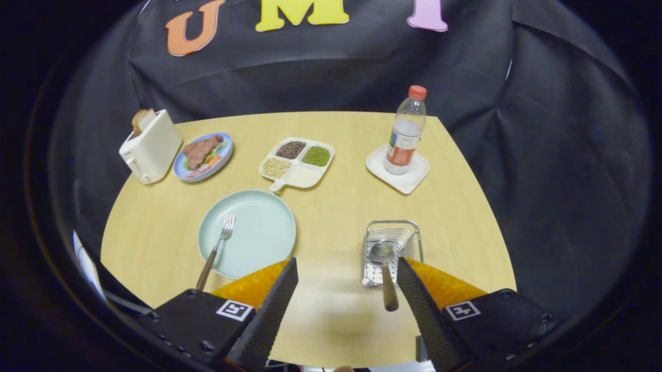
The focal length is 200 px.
The spot at pixel (x=413, y=145) is at a depth of 374 mm.
The fork @ (x=217, y=249) is at a depth of 317 mm.
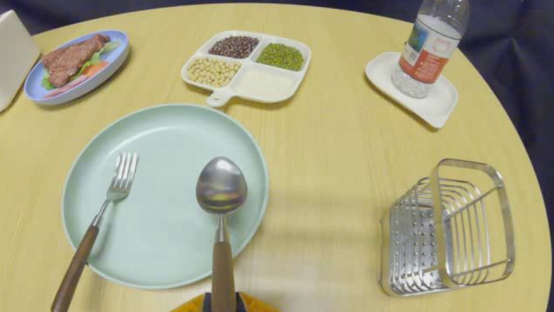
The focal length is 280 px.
The fork @ (x=93, y=234) is at a depth of 193 mm.
The blue plate @ (x=74, y=95) is at a depth of 317 mm.
